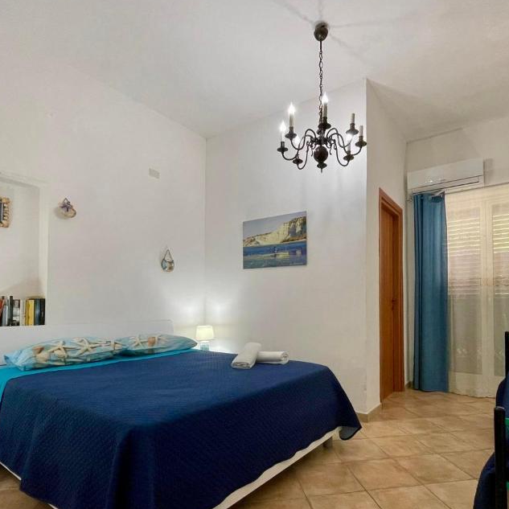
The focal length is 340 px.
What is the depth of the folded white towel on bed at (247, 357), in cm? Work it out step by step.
Opposite edges: (258, 342), (238, 369)
Physical size ≈ 23.5 cm
Apparent size = √((258 - 238)² + (369 - 342)²) = 34 px
Distance from the camera = focal length × physical size / apparent size = 340 × 23.5 / 34 = 235.0 cm
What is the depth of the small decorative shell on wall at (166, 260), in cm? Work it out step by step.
Opposite edges: (167, 248), (167, 272)
Physical size ≈ 27.6 cm
Apparent size = 272 - 248 = 24 px
Distance from the camera = focal length × physical size / apparent size = 340 × 27.6 / 24 = 391.0 cm
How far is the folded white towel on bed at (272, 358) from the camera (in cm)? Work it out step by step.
Opposite edges: (256, 357), (288, 358)
Physical size ≈ 24.0 cm
Apparent size = √((288 - 256)² + (358 - 357)²) = 32 px
Distance from the camera = focal length × physical size / apparent size = 340 × 24.0 / 32 = 255.0 cm
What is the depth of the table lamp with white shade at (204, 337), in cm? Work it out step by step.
Opposite edges: (204, 324), (204, 350)
Physical size ≈ 30.4 cm
Apparent size = 350 - 324 = 26 px
Distance from the camera = focal length × physical size / apparent size = 340 × 30.4 / 26 = 397.5 cm
